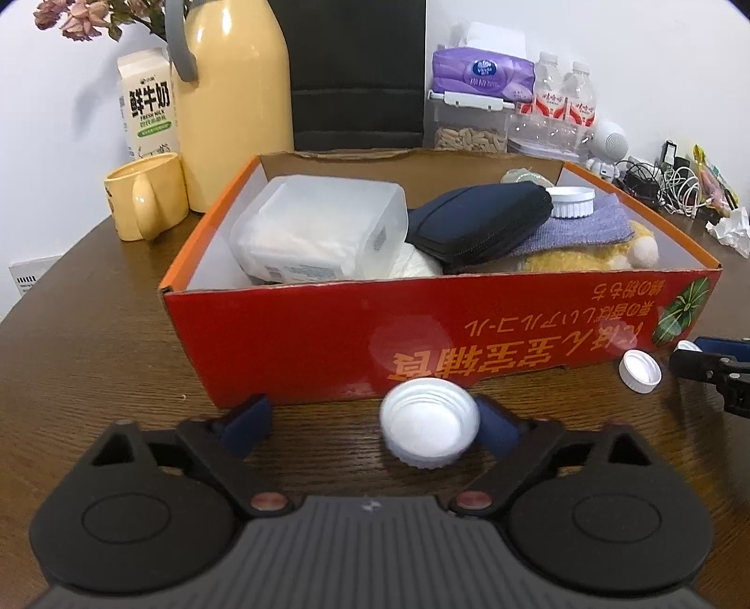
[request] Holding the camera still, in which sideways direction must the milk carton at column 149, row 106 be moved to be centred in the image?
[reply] right
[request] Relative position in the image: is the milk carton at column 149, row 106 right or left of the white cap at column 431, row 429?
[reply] left
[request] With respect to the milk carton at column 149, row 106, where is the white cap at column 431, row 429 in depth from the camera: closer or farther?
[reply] closer
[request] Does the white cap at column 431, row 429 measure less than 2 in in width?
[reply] Yes
